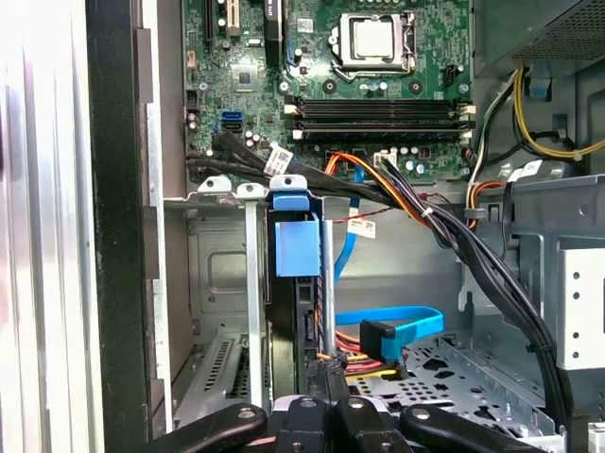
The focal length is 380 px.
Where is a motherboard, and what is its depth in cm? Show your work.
Location: (318, 77)
Edge pixels: (186, 92), (470, 92)
Apparent span = 470 - 186 = 284 px
Physical span ≈ 24.0 cm
Distance from the camera = focal length · physical span / apparent span = 380 · 24.0 / 284 = 32.1 cm
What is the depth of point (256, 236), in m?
0.18
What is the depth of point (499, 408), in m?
0.23
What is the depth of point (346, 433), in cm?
10.1
